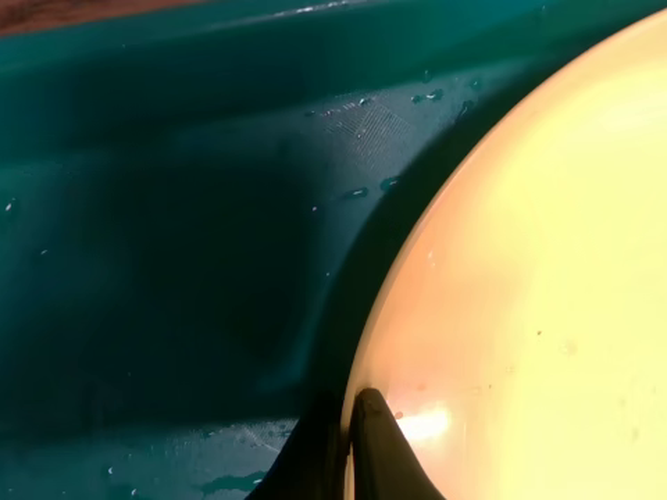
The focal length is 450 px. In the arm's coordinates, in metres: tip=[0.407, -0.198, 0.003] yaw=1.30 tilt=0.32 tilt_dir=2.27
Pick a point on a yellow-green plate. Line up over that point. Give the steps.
Yellow-green plate: at (595, 278)
Spot straight below the gripper: (338, 400)
Gap right in the image ≈ 0.059 m
Gap up in the image ≈ 0.027 m
Image right, in the arm's axes = (cos(yaw), sin(yaw)) = (cos(1.30), sin(1.30)) = (0.267, 0.964)
Image up, in the arm's axes = (-sin(yaw), cos(yaw)) = (-0.964, 0.267)
Move = gap right * image right + gap up * image up = 0.059 * (0.267, 0.964) + 0.027 * (-0.964, 0.267) = (-0.010, 0.064) m
Target = tip + move = (0.407, -0.198) + (-0.010, 0.064) = (0.397, -0.134) m
Length of the move = sqrt((-0.010)^2 + 0.064^2) = 0.065 m
Already lined up (within 0.02 m)? 0.065 >= 0.02, so no
